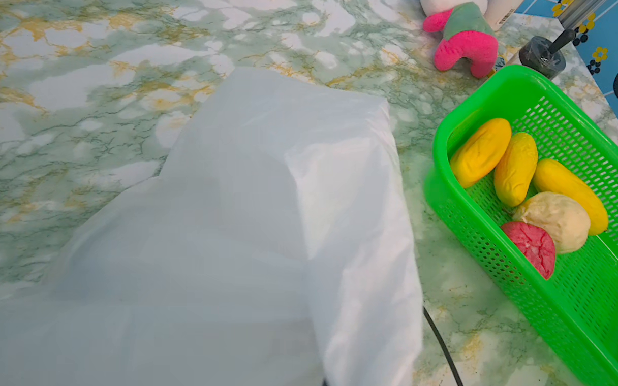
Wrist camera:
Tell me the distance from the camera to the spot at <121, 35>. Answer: 413 millimeters, roughly.
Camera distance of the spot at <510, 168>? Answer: Approximately 416 millimeters.
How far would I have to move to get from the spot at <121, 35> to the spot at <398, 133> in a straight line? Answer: 356 millimeters or so.
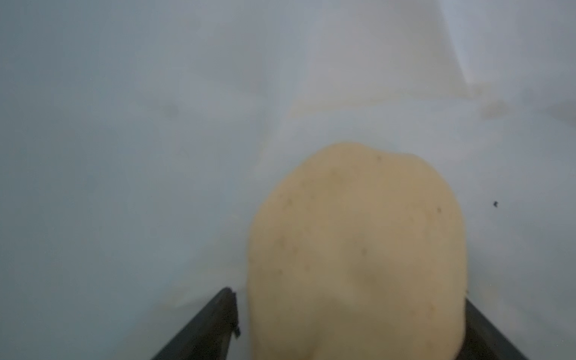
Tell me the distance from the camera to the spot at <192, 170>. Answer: 157 millimeters, roughly.
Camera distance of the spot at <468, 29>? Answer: Approximately 161 millimeters.
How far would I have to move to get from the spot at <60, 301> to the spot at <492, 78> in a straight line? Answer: 258 millimeters or so.
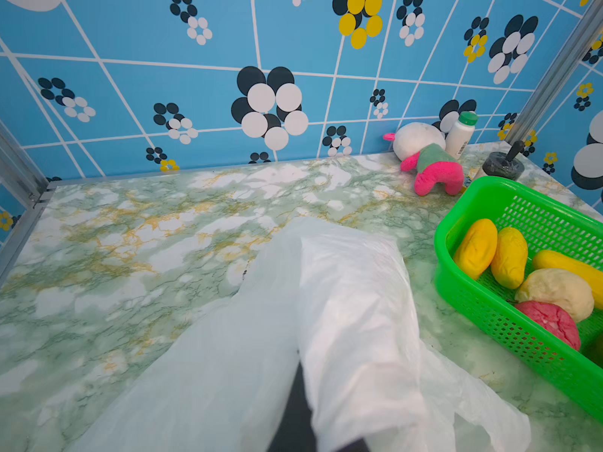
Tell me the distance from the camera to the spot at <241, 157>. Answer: 583 millimeters, roughly.
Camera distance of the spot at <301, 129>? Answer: Approximately 566 millimeters.
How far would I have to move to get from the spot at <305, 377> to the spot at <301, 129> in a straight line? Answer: 551 millimeters or so.
